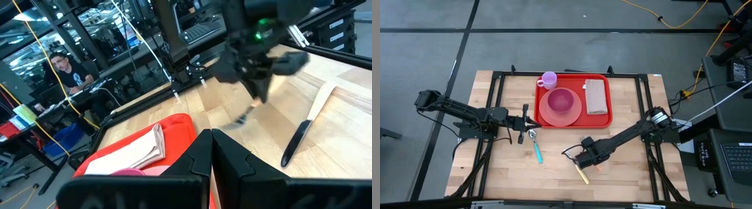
Operator: Estimate the camera's range to the person located at 65,72. A rough figure will do.
Robot: Somewhere near 8 ft.
Operator: camera to pixel 361,76 distance pls
A rough figure will do.
Robot: It's 1 ft away.
Operator: Looking at this photo, what's the depth of pixel 70,32? A rough figure will do.
Robot: Approximately 10 ft.
Operator: Estimate the distance that separates pixel 2,67 and the person located at 65,72. A rough figure will do.
Robot: approx 4 ft
Operator: Can you tell how far pixel 2,67 is from the camera? A rough figure will do.
Robot: Looks like 10 ft.
Operator: Any idea how far pixel 15,135 is from pixel 239,142? A rough figure will do.
Robot: Roughly 8 ft.
